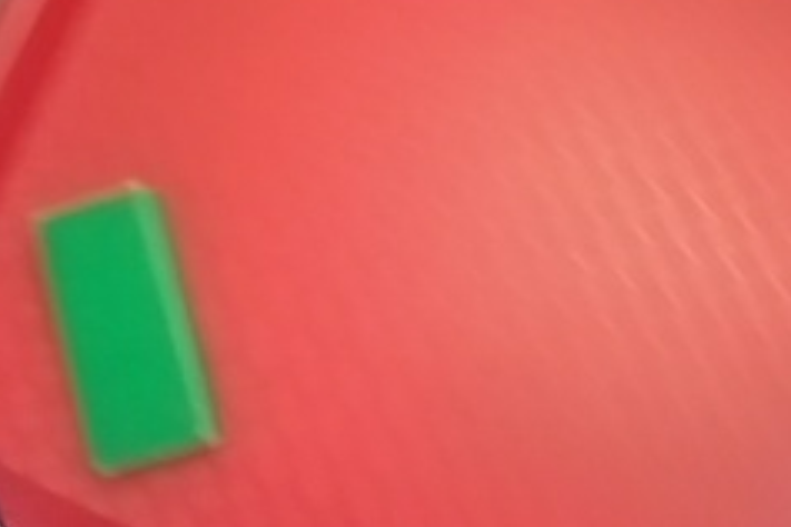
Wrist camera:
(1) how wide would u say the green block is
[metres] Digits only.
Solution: 0.030
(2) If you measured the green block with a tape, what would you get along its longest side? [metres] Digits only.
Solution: 0.063
